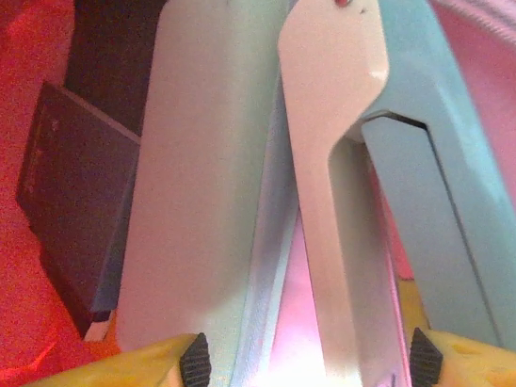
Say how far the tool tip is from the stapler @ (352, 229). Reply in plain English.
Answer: My estimate: 39 mm.
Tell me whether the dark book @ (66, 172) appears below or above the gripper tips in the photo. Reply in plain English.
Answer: In the photo, the dark book @ (66, 172) is above the gripper tips.
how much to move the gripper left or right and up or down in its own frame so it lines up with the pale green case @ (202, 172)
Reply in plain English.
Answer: It's 39 mm to the left and 24 mm up in the gripper's frame.
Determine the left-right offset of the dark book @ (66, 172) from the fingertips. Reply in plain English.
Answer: Estimate: 142 mm to the left.
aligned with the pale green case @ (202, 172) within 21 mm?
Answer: no
